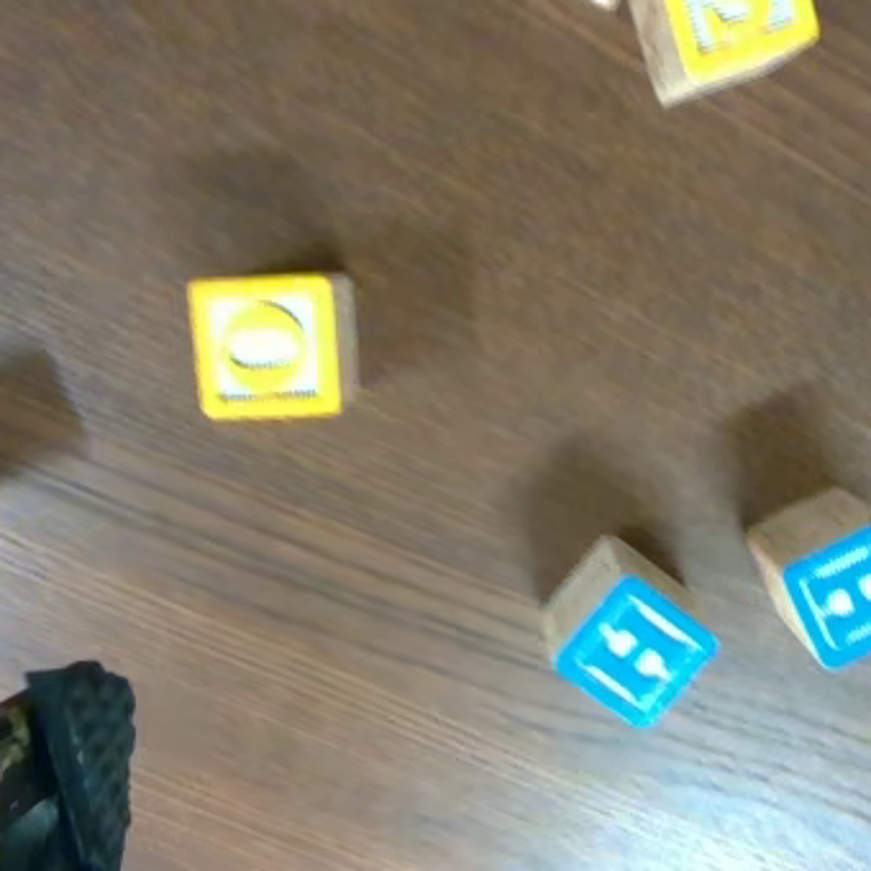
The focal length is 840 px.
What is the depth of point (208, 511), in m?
0.219
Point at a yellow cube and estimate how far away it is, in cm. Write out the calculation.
Position in the image: (272, 321)
Endpoints: (270, 278), (278, 419)
Apparent size = sqrt((278 - 270)^2 + (419 - 278)^2) = 141 px
Real size: about 3.1 cm
Distance from the camera = focal length * real size / apparent size = 840 * 3.1 / 141 = 18.5 cm
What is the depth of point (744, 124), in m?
0.211
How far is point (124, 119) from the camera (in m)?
0.201
